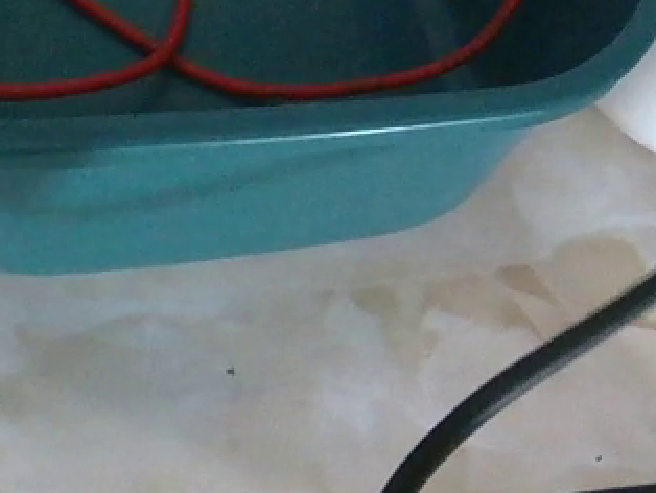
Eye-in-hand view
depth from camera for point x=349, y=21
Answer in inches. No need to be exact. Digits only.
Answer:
8
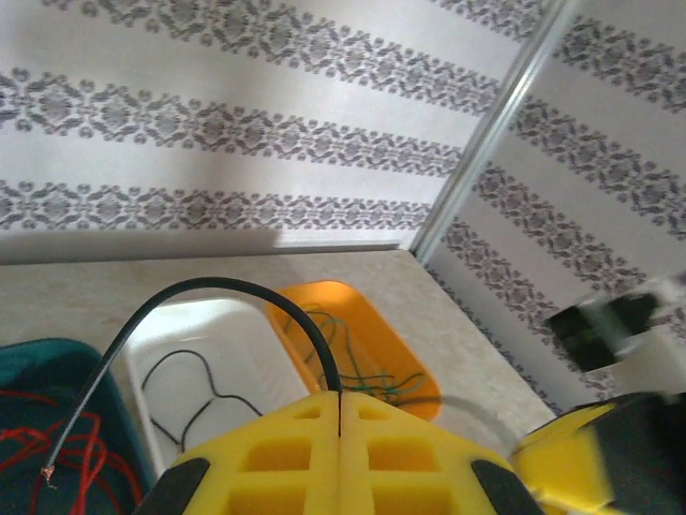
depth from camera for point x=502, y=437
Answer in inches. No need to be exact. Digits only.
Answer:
23
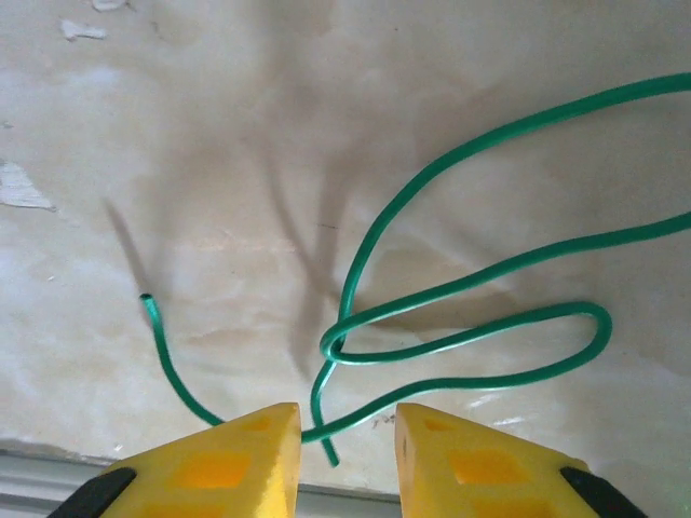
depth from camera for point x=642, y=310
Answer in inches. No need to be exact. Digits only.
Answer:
4
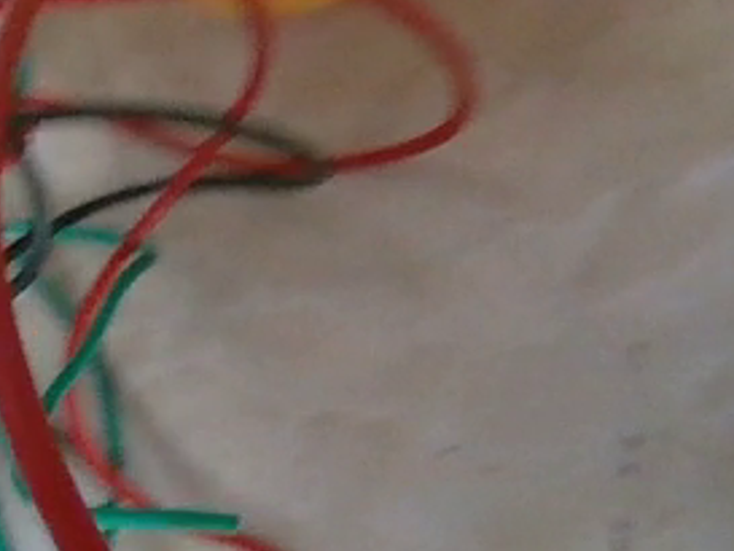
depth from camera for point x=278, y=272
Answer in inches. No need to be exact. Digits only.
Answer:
9
